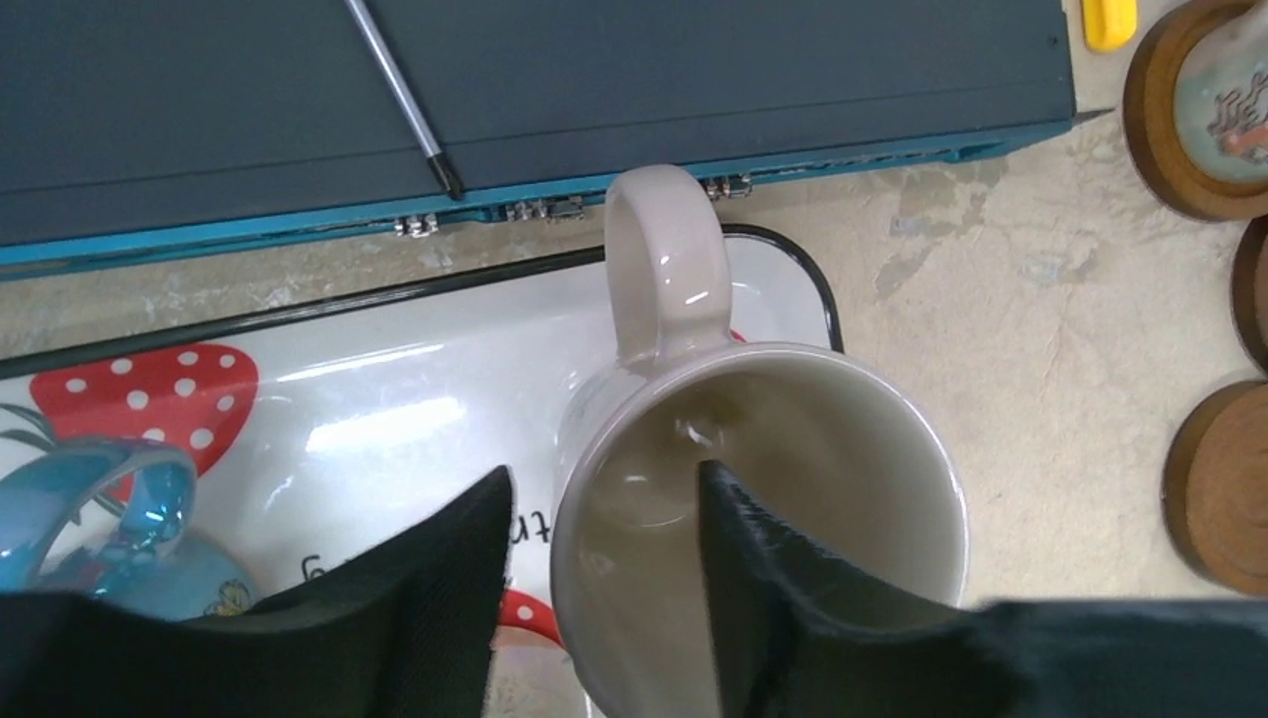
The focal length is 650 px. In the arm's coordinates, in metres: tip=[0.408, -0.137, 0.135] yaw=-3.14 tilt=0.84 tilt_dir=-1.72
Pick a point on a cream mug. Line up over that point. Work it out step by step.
Cream mug: at (821, 477)
Where the gripper would land: (575, 424)
Error right in the picture ≈ 0.058 m
Error up in the picture ≈ -0.005 m
Picture right, in the arm's axes = (cos(yaw), sin(yaw)) = (cos(-3.14), sin(-3.14)) = (-1.000, -0.002)
Picture up, in the arm's axes = (-sin(yaw), cos(yaw)) = (0.002, -1.000)
Move = error right × picture right + error up × picture up = 0.058 × (-1.000, -0.002) + (-0.005) × (0.002, -1.000) = (-0.058, 0.005) m
New position = tip + move = (0.408, -0.137) + (-0.058, 0.005) = (0.350, -0.132) m
Length of the move = √((-0.058)² + 0.005²) = 0.058 m
Lined up before the move (within 0.02 m)? 0.058 ≥ 0.02, so no
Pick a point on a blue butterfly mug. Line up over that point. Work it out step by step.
Blue butterfly mug: at (156, 569)
Where the gripper would land: (575, 424)
Error right in the picture ≈ -0.137 m
Error up in the picture ≈ -0.042 m
Picture right, in the arm's axes = (cos(yaw), sin(yaw)) = (cos(-3.14), sin(-3.14)) = (-1.000, -0.002)
Picture up, in the arm's axes = (-sin(yaw), cos(yaw)) = (0.002, -1.000)
Move = error right × picture right + error up × picture up = -0.137 × (-1.000, -0.002) + (-0.042) × (0.002, -1.000) = (0.137, 0.042) m
New position = tip + move = (0.408, -0.137) + (0.137, 0.042) = (0.545, -0.095) m
Length of the move = √(0.137² + 0.042²) = 0.143 m
Lined up before the move (within 0.02 m)? 0.143 ≥ 0.02, so no
